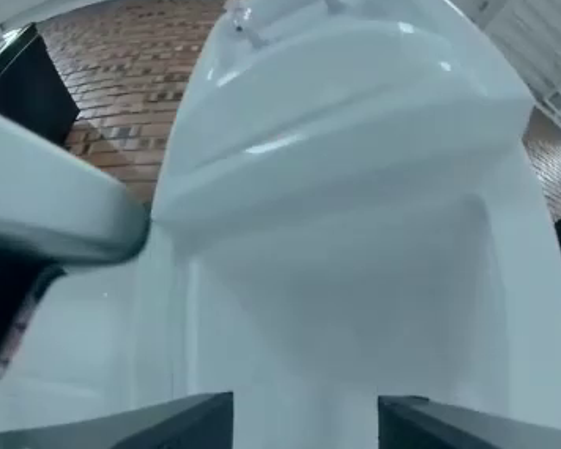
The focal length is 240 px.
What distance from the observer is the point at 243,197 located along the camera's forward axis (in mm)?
181

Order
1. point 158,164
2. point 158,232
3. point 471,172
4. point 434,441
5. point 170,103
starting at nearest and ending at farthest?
1. point 434,441
2. point 471,172
3. point 158,232
4. point 158,164
5. point 170,103

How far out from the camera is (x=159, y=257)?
0.203 m

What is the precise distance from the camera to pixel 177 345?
0.578 feet

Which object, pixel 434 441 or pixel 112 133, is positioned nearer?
pixel 434 441

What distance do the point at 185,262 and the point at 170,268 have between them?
1.4cm

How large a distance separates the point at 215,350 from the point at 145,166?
0.686 metres

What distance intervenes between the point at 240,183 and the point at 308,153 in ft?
0.173

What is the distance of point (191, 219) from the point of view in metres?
0.212

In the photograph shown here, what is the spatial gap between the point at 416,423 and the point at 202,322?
0.177 m

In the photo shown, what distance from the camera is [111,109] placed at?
77.9 cm

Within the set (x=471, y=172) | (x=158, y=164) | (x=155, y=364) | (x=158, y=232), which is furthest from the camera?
(x=158, y=164)

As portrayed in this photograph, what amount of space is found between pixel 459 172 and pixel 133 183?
0.769m

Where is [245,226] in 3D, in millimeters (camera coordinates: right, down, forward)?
(-28, 1, 192)

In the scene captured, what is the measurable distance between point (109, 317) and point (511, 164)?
0.336 metres

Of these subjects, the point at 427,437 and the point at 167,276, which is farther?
the point at 167,276

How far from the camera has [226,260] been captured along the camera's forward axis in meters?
0.201

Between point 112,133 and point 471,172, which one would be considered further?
point 112,133

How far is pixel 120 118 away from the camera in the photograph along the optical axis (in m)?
0.763

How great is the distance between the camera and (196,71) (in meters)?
0.295

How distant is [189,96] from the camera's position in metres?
0.266

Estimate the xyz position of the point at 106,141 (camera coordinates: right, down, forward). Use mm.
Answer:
(-578, -301, 719)

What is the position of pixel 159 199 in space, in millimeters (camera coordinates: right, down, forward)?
(-108, -25, 209)
